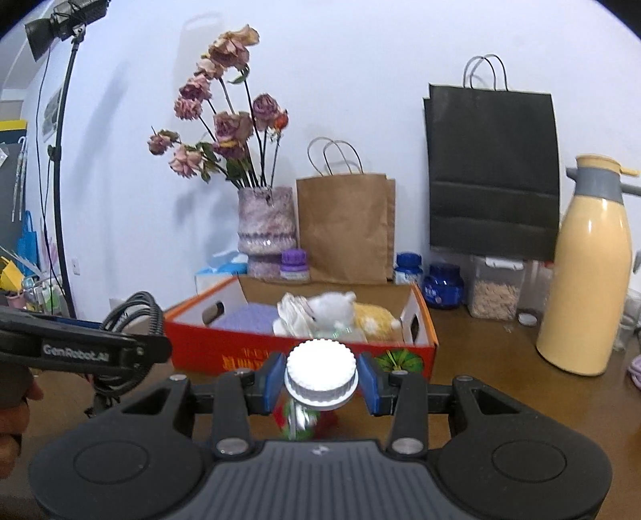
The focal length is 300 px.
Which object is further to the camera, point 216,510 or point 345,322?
point 345,322

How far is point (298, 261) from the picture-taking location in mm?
606

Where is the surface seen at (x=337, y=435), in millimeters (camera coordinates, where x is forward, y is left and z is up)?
(255, -15, -138)

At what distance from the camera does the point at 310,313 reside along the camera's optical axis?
36.8cm

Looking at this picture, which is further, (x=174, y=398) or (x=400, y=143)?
(x=400, y=143)

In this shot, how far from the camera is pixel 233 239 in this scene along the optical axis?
79.5 cm

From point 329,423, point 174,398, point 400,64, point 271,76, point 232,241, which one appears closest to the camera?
point 174,398

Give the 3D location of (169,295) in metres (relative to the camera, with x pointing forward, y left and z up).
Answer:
(0.951, 0.533, -0.022)

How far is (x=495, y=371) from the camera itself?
1.133 ft

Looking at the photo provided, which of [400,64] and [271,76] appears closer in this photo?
[400,64]

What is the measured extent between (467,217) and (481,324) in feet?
0.645

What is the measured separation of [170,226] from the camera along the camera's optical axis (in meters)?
0.867

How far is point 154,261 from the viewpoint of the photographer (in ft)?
3.080

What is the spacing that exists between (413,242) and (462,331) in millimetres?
242

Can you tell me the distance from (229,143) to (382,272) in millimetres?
395

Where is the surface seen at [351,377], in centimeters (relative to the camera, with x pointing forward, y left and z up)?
(12.9, -1.3, -4.0)

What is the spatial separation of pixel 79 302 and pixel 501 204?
6.273 ft

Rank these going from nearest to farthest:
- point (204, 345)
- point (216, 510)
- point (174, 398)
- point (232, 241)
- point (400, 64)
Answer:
1. point (216, 510)
2. point (174, 398)
3. point (204, 345)
4. point (400, 64)
5. point (232, 241)

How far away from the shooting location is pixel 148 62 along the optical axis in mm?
727

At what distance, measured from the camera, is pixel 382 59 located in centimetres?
52.3

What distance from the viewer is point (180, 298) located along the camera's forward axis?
93.4 cm

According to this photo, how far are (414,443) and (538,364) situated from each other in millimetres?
423

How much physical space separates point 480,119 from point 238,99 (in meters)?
0.605
